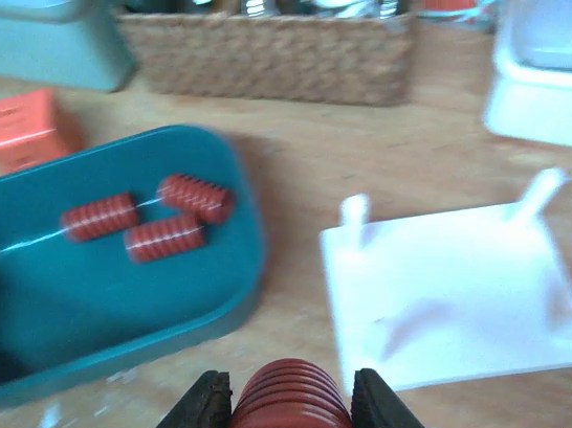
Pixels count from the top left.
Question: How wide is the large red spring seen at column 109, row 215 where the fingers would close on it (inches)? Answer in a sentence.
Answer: A gripper closing on the large red spring seen at column 109, row 215 needs an opening of about 1.0 inches.

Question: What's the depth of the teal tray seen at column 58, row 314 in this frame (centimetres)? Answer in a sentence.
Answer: The teal tray seen at column 58, row 314 sits 31.1 centimetres from the camera.

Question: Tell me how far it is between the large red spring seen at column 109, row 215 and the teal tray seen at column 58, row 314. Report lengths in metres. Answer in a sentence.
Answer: The real-world distance between the large red spring seen at column 109, row 215 and the teal tray seen at column 58, row 314 is approximately 0.086 metres.

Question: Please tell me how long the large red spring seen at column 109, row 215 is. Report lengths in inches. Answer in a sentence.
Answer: Tip to tip, the large red spring seen at column 109, row 215 measures about 2.3 inches.

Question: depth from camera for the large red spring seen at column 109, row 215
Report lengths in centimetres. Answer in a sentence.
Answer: From the lens, the large red spring seen at column 109, row 215 is about 32.2 centimetres away.

